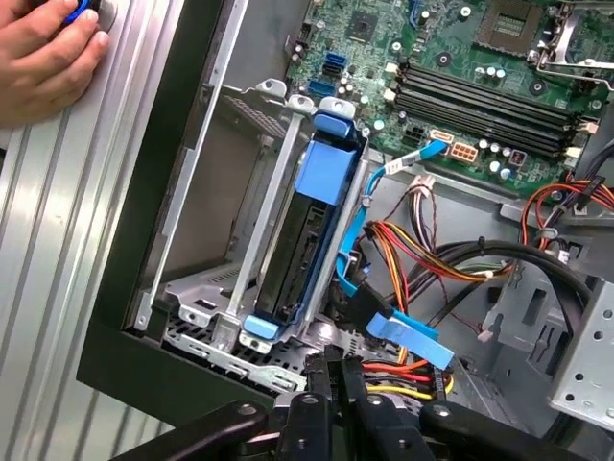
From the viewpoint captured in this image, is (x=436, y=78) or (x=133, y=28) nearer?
(x=436, y=78)

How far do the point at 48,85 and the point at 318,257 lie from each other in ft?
1.08

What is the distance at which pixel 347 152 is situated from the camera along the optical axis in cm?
18.3

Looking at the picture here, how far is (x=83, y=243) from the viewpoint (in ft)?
1.27

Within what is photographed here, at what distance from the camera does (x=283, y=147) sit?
190 millimetres

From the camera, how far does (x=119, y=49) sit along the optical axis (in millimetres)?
369

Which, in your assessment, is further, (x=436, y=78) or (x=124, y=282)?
(x=436, y=78)

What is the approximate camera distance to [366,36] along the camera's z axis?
0.31 m

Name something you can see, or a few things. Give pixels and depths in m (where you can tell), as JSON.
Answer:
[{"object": "drive cage", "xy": [256, 225]}, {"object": "disk", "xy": [304, 241], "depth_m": 0.192}]

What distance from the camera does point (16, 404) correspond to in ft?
1.33

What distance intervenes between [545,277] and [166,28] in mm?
389

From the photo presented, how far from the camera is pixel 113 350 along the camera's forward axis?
190mm

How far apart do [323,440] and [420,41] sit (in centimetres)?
31.2

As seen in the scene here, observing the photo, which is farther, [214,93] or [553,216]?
[553,216]

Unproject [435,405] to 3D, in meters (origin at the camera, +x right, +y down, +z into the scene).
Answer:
(0.037, 0.050, 0.110)

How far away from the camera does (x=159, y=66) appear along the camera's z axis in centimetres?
36.3

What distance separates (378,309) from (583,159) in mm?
262

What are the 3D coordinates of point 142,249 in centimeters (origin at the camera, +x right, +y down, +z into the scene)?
(-8.0, 0.7, 18.4)
